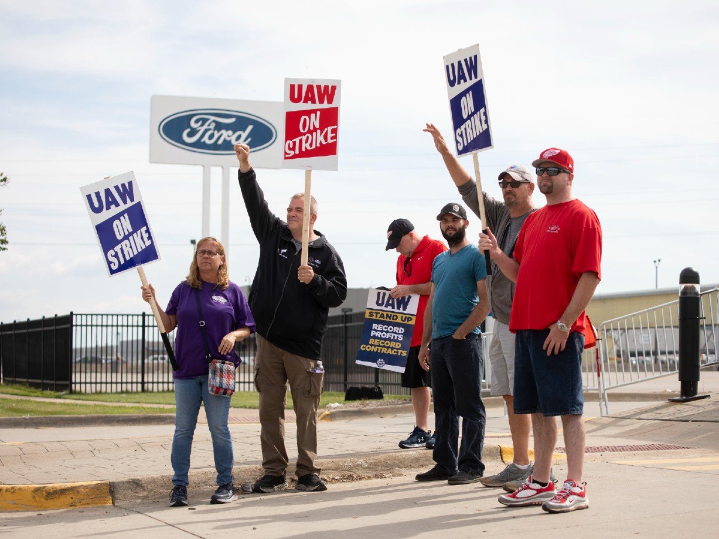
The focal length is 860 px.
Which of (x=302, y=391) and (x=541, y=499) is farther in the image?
(x=302, y=391)

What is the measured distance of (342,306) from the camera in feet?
174

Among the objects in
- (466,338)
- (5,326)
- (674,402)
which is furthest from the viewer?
(5,326)

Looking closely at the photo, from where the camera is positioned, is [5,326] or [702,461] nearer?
[702,461]

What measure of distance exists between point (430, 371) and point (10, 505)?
329 centimetres

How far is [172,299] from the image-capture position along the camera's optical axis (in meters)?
6.48

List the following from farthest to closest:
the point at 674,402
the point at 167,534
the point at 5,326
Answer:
the point at 5,326
the point at 674,402
the point at 167,534

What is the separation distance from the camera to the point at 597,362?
11.3 m

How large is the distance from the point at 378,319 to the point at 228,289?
2656mm

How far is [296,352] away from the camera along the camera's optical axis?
6516mm

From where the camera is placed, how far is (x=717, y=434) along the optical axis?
29.1 feet

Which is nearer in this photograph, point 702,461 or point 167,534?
point 167,534

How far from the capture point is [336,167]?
6828 mm

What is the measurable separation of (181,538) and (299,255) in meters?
2.45

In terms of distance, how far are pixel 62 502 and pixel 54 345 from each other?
1553 cm

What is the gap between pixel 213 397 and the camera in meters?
6.22

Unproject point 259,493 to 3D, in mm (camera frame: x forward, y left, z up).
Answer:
(6477, 759, -1693)

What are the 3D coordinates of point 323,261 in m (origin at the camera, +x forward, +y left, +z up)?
(6.73, 0.29, 0.06)

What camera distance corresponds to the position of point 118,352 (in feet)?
74.7

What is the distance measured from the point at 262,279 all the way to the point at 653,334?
22267mm

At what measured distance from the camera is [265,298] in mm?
6535

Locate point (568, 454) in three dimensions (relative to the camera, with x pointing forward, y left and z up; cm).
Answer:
(531, -130, -115)

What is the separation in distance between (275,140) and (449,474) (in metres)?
13.5
